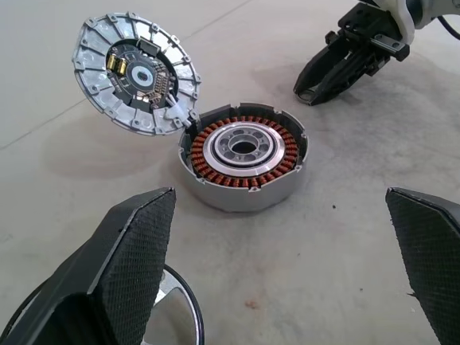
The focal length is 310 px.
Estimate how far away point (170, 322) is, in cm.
16.5
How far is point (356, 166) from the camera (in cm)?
24.7
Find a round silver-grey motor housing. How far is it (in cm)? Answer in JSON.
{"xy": [243, 153], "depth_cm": 23.1}
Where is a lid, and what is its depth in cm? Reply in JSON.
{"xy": [135, 72], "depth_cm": 21.9}
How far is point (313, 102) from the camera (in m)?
0.300
